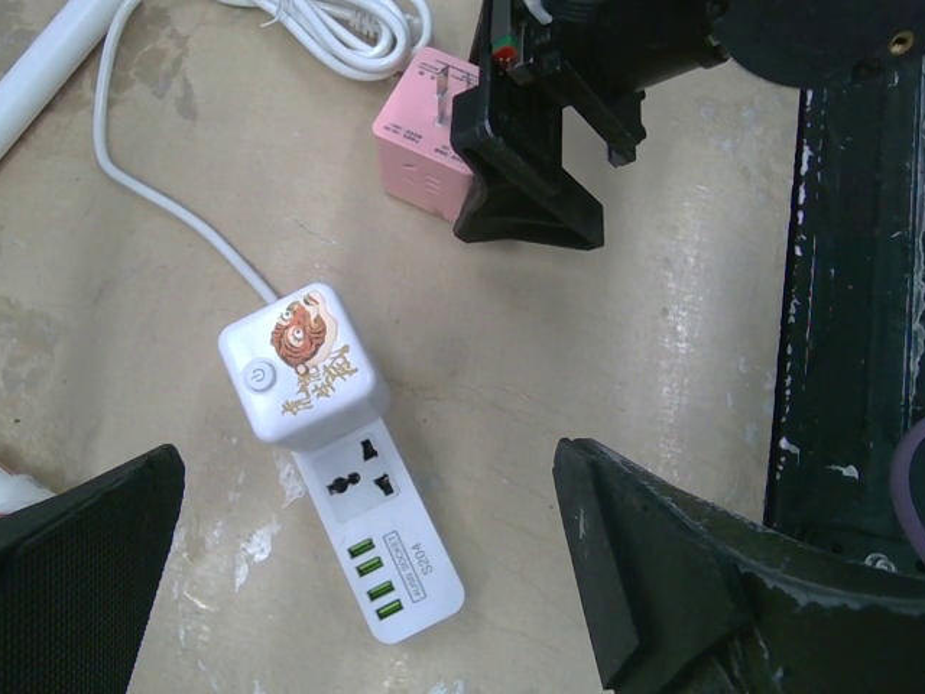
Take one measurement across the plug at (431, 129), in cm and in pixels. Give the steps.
Actual size ≈ 8.0 cm
Endpoints: (402, 200), (461, 60)
Size in pixels = sqrt((461 - 402)^2 + (200 - 60)^2) = 152 px
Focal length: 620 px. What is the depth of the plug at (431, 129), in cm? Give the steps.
Distance = focal length * actual size / size in pixels = 620 * 8.0 / 152 = 32.6 cm
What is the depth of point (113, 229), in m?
0.377
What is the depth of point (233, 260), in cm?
36.3
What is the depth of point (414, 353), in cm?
35.1
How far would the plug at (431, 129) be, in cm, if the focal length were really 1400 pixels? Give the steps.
Distance = focal length * actual size / size in pixels = 1400 * 8.0 / 152 = 73.7 cm
